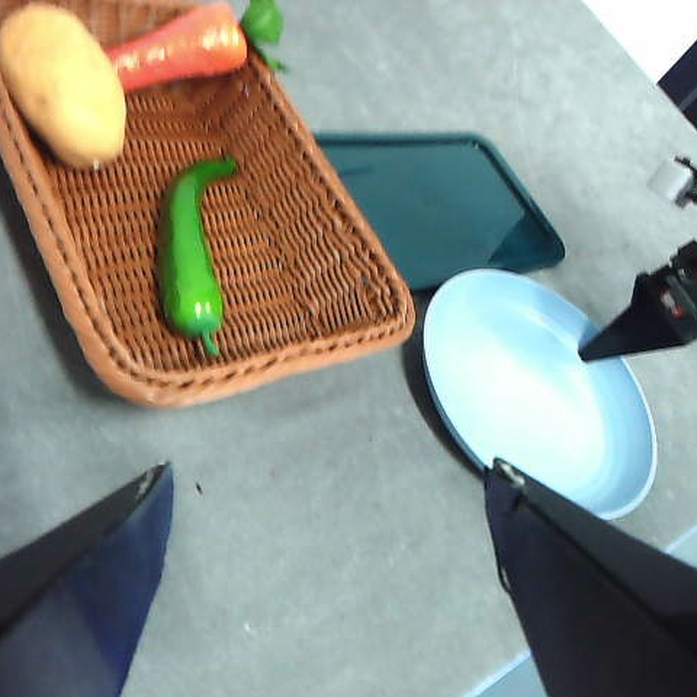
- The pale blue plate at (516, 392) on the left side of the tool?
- No.
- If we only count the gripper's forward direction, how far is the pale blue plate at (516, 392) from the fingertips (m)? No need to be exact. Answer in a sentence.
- Along the tool axis, the pale blue plate at (516, 392) sits beyond the tool tip by 0.33 m.
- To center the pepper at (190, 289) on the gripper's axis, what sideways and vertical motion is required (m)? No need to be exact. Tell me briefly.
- It's 0.08 m left and 0.02 m down.
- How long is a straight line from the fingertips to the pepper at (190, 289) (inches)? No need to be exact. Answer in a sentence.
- The separation between the fingertips and the pepper at (190, 289) measures 9 in.
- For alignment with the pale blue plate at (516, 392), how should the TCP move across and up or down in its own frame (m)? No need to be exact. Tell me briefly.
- Go 0.14 m right and 0.13 m down.
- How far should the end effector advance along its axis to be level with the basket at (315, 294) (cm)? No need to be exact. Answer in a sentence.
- The basket at (315, 294) lies ahead of the gripper tips, along the gripper axis, by 29 cm.
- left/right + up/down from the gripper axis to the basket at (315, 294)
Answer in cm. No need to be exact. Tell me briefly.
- It's 1 cm left and 4 cm down.
